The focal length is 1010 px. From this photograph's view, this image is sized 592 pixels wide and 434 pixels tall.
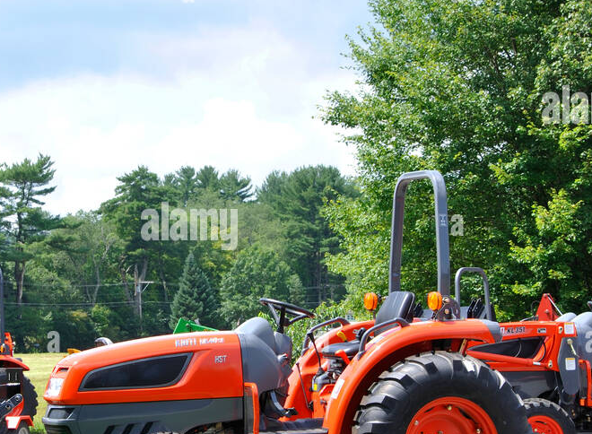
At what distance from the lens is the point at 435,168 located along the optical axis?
77.2ft

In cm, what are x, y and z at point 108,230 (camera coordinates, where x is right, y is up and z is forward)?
(-1221, -88, 6467)

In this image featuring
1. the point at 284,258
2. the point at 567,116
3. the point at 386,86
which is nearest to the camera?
the point at 567,116

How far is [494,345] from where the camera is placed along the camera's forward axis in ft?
39.9

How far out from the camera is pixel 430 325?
7406 mm

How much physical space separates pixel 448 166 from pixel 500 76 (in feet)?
7.87

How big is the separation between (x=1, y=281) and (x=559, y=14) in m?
15.5

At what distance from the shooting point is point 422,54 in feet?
84.5

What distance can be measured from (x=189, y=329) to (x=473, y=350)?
17.7 ft

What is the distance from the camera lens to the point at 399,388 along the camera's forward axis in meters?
7.04

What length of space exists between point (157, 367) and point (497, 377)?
96.4 inches

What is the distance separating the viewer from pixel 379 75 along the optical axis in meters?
27.0

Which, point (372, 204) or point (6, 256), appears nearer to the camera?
point (372, 204)

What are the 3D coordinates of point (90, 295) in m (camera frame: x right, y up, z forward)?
(-13.09, -4.99, 63.05)

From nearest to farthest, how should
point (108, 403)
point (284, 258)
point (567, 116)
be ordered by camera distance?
point (108, 403)
point (567, 116)
point (284, 258)

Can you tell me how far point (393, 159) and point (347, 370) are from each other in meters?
18.3

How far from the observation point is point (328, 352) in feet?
25.8

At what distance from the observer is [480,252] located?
78.3ft

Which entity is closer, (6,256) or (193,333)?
(193,333)

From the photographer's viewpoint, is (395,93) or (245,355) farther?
(395,93)

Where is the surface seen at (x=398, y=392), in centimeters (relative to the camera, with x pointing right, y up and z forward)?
(71, -121, 702)

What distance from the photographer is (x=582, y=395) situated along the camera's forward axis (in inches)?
475

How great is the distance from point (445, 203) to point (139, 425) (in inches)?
105
